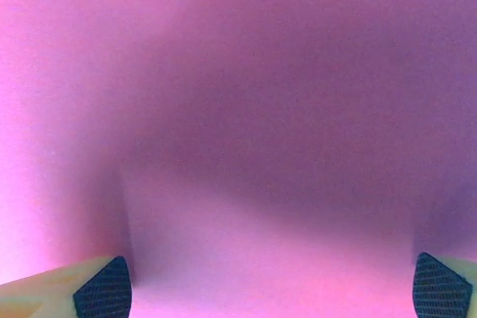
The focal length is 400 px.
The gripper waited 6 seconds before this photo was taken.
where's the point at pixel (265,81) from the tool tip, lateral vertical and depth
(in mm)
left: 2, up: 43 and forward: 13
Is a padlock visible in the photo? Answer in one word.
No
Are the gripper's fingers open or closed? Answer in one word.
Open
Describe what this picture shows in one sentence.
A plain pinkish-purple surface with soft shadows across it, and two gripper fingertips with dark textured pads at the lower corners.
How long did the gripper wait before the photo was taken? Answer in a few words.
6 seconds
